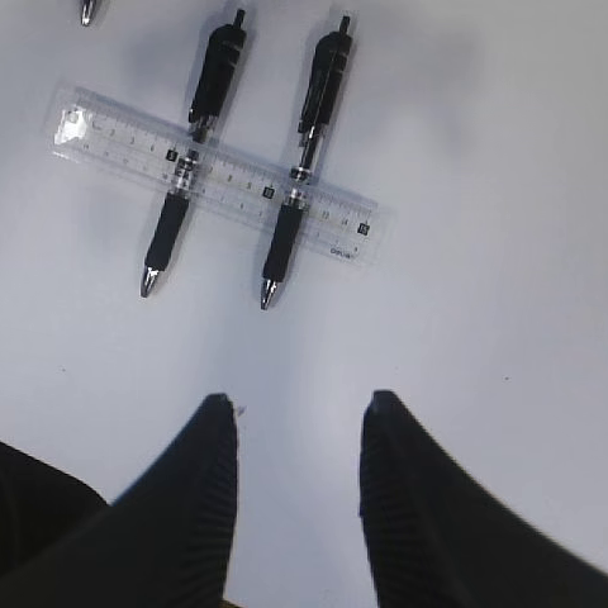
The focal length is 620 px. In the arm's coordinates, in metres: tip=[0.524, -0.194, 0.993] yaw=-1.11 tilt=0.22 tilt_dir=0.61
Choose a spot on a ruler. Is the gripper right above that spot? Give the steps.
Ruler: pixel (219, 172)
Where the gripper would land: (301, 250)
Offset right in the image ≈ -0.040 m
Offset up in the image ≈ 0.039 m
Image right, in the arm's axes = (cos(yaw), sin(yaw)) = (cos(-1.11), sin(-1.11)) = (0.445, -0.896)
Image up, in the arm's axes = (-sin(yaw), cos(yaw)) = (0.896, 0.445)
Move = offset right · image right + offset up · image up = -0.040 · (0.445, -0.896) + 0.039 · (0.896, 0.445) = (0.017, 0.053) m
Goal = tip + move = (0.524, -0.194) + (0.017, 0.053) = (0.541, -0.141) m
Length of the move = √(0.017² + 0.053²) = 0.056 m
Lined up (within 0.02 m)? 0.056 ≥ 0.02, so no
